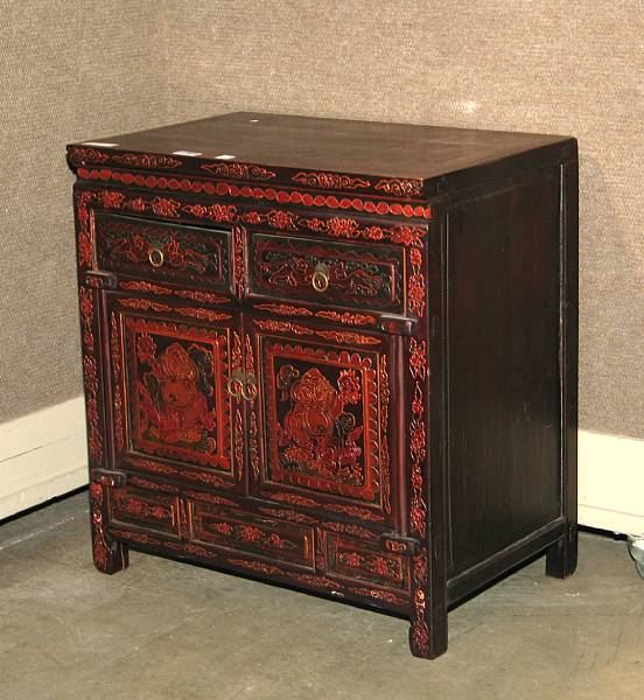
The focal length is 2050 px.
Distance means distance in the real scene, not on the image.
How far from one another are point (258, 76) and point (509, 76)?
75cm

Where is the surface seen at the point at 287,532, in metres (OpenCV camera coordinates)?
(-0.07, 0.35, 3.98)

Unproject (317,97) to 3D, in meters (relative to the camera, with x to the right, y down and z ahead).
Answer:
(-0.01, -0.57, 4.66)

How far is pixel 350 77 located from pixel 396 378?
1.13 meters

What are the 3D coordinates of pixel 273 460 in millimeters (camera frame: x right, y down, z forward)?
(-93, 213, 3959)

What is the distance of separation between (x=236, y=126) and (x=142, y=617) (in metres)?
1.10

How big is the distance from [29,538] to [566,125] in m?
1.56

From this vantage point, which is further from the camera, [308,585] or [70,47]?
[70,47]

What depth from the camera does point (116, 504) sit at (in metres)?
4.33

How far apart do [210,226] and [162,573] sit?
0.88m

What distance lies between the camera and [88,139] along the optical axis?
4854 mm

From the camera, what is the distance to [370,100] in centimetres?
455

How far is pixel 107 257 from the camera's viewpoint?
4.13m

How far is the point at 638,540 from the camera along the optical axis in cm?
421

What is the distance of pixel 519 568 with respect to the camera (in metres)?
4.34

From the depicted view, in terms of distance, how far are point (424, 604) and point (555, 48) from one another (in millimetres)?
1193

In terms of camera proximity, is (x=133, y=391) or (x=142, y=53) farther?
(x=142, y=53)

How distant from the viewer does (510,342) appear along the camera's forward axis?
154 inches

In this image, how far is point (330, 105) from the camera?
4.64 metres

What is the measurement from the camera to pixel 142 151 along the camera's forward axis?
3994 mm
